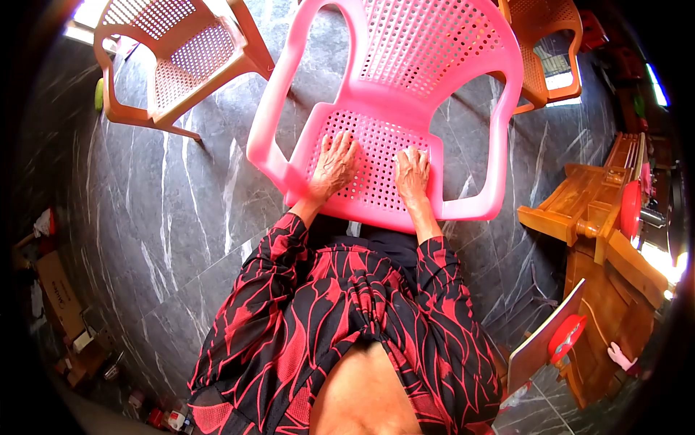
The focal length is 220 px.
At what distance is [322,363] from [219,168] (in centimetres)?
89.2

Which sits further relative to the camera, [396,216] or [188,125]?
[188,125]

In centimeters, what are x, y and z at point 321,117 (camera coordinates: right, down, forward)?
(-6.0, -23.9, 49.0)

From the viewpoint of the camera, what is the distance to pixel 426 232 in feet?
1.434

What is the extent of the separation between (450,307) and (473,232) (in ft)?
2.635

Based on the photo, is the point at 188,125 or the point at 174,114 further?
the point at 188,125

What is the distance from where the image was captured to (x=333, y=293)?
0.973 ft

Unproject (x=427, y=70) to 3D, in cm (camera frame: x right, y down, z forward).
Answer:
(17.5, -32.1, 38.4)

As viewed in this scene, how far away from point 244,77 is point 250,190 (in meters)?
0.505

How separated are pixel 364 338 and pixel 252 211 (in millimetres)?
772

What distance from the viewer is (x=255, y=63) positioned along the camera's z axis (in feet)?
1.578

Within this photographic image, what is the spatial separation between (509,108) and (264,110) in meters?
0.456

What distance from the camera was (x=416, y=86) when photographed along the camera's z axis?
0.441m

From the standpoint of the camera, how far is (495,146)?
0.354 meters

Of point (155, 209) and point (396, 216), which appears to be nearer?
point (396, 216)

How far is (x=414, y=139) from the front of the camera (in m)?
0.537

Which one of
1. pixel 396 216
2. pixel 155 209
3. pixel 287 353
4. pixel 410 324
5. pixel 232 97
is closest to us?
pixel 287 353

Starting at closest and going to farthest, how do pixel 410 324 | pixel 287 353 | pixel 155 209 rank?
pixel 287 353
pixel 410 324
pixel 155 209

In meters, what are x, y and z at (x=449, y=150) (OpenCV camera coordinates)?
(0.452, -0.298, 0.877)

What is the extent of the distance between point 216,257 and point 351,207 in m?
0.761

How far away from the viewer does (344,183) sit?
48.0 cm

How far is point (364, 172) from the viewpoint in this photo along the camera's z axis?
523 mm

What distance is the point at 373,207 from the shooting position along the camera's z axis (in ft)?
1.684
